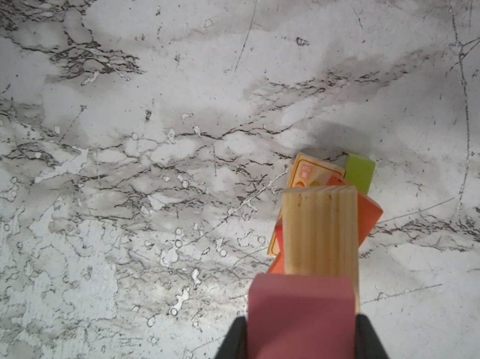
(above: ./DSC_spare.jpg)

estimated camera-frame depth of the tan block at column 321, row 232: 12 cm.
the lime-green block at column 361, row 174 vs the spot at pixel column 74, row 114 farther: The spot at pixel column 74, row 114.
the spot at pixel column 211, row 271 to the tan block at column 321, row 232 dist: 13 cm.
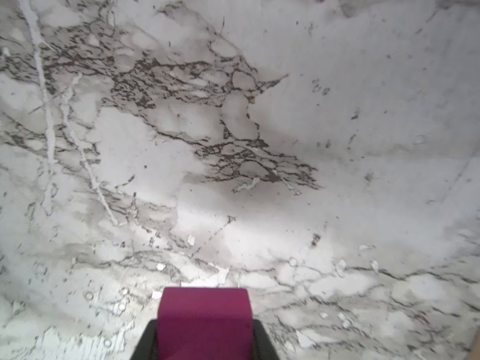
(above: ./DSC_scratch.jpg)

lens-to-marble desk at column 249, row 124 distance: 14 cm.
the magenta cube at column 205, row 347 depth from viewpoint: 8 cm.
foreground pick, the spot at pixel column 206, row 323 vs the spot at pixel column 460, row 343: The spot at pixel column 206, row 323.
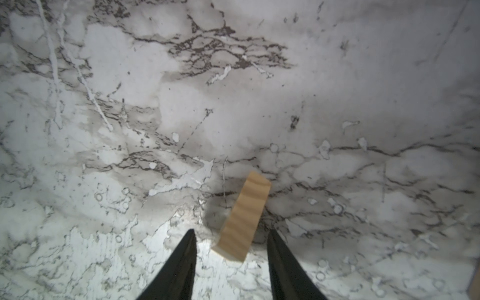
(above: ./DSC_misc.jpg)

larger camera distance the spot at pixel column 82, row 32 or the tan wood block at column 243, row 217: The spot at pixel column 82, row 32.
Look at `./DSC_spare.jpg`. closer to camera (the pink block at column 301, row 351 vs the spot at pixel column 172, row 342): The pink block at column 301, row 351.
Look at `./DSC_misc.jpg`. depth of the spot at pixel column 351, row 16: 8 cm.
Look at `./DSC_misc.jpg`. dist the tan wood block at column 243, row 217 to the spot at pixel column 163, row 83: 9 cm.
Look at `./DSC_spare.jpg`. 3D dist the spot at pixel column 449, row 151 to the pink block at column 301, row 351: 16 cm.
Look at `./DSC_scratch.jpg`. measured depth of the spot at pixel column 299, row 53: 14 cm.
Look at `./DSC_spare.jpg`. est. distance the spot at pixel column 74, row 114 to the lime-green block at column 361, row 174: 20 cm.
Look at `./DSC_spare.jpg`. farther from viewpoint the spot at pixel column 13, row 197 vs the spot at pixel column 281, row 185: The spot at pixel column 13, row 197.
